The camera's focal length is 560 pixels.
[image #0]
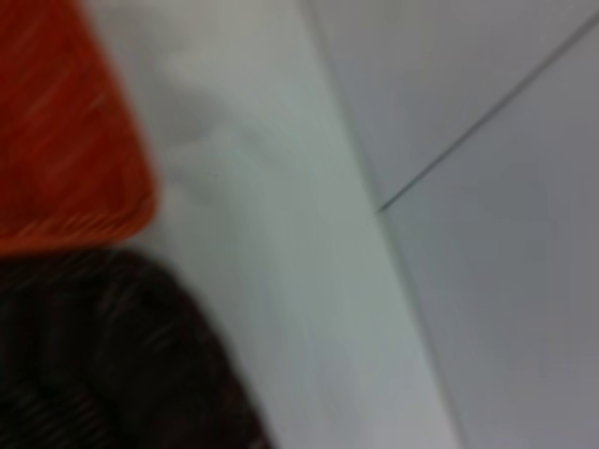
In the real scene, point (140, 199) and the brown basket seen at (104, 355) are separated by 95 mm, point to point.
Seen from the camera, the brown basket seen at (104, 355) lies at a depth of 316 mm.
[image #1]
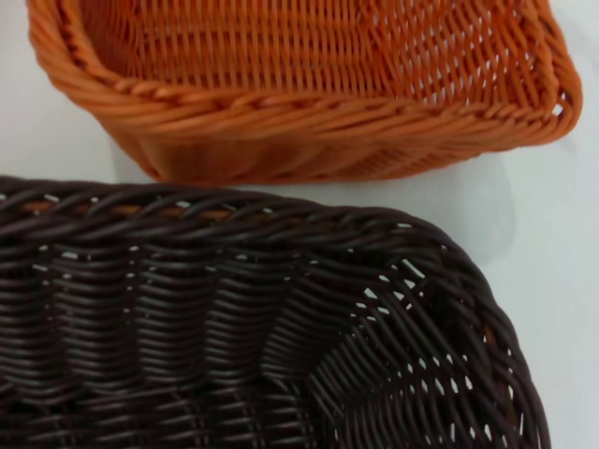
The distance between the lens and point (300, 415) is 228 mm.
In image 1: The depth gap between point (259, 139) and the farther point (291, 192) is 91 mm.
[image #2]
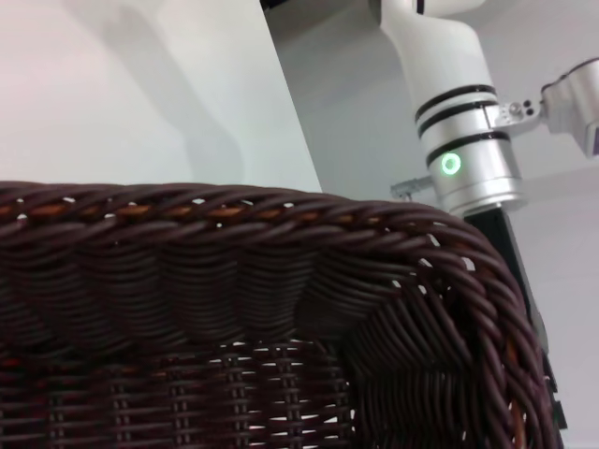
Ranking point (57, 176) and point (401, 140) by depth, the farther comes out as point (401, 140).
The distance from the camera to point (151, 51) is 509 mm.
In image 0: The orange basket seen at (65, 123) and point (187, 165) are 107 mm apart.
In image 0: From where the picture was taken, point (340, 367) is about 403 mm away.
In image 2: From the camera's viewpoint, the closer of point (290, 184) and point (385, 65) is point (290, 184).
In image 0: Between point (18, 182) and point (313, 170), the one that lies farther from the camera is point (313, 170).
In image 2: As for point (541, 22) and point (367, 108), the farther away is point (367, 108).
